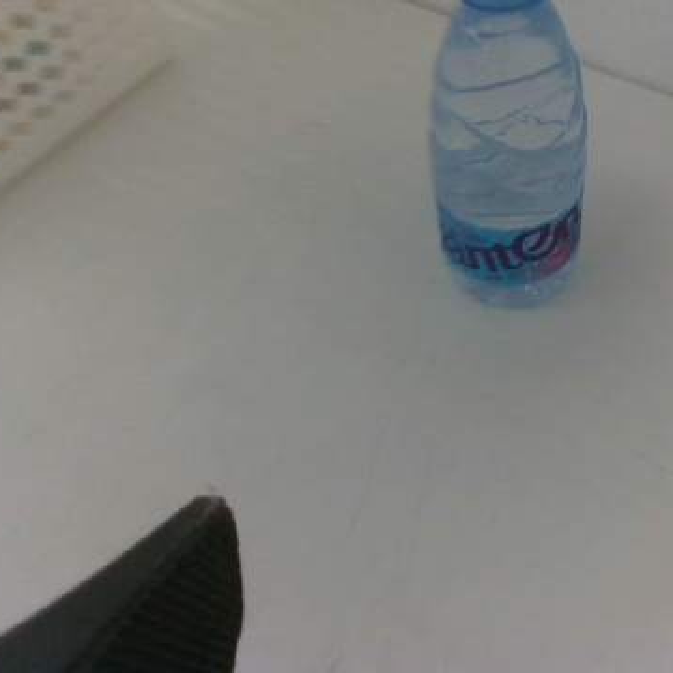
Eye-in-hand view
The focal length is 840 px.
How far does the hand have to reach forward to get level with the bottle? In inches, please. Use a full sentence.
Moving straight along its axis, the tool tip reaches the level of the bottle after 8.9 in.

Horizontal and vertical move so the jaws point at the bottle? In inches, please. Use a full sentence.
The planar move that aligns the end effector with the bottle is 0.5 in to the right and 1.7 in up.

